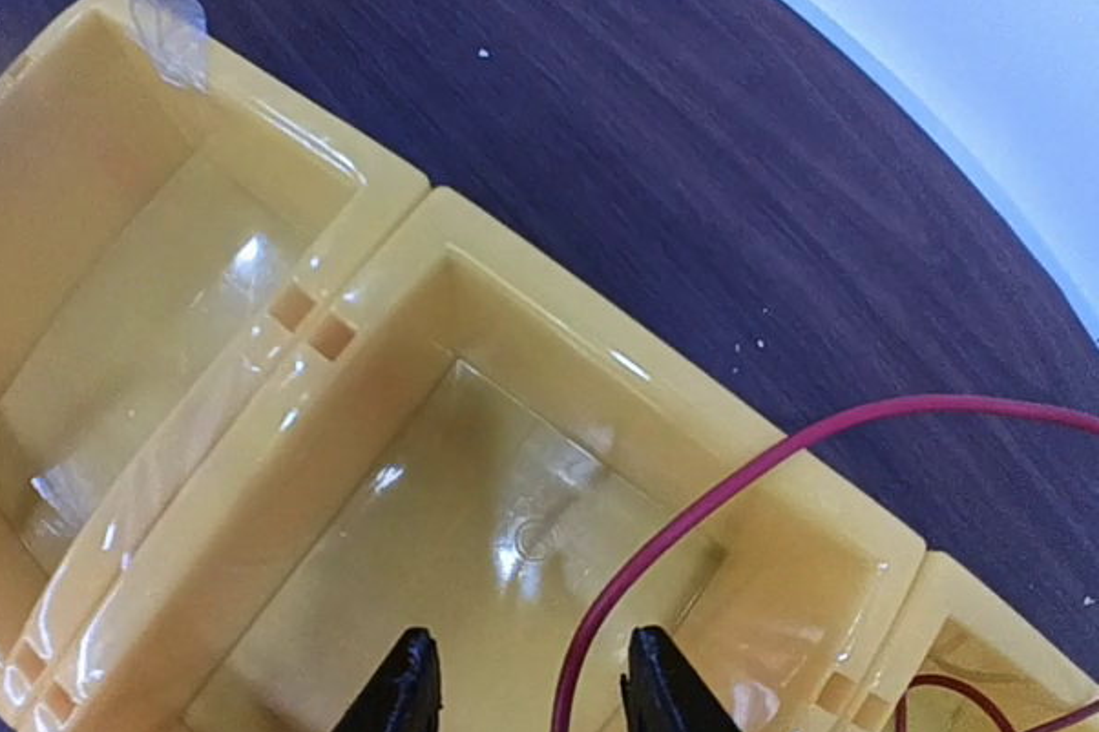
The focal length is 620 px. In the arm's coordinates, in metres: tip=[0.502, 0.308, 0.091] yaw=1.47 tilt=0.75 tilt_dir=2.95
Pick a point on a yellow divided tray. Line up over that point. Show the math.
Yellow divided tray: at (272, 413)
Going straight down, the gripper lands at: (512, 609)
Error right in the image ≈ -0.043 m
Error up in the image ≈ 0.040 m
Image right, in the arm's axes = (cos(yaw), sin(yaw)) = (cos(1.47), sin(1.47)) = (0.101, 0.995)
Image up, in the arm's axes = (-sin(yaw), cos(yaw)) = (-0.995, 0.101)
Move = error right * image right + error up * image up = -0.043 * (0.101, 0.995) + 0.040 * (-0.995, 0.101) = (-0.044, -0.039) m
Goal = tip + move = (0.502, 0.308) + (-0.044, -0.039) = (0.458, 0.269) m
Distance to move = sqrt((-0.044)^2 + (-0.039)^2) = 0.059 m
Lined up to begin with (within 0.02 m)? 0.059 >= 0.02, so no
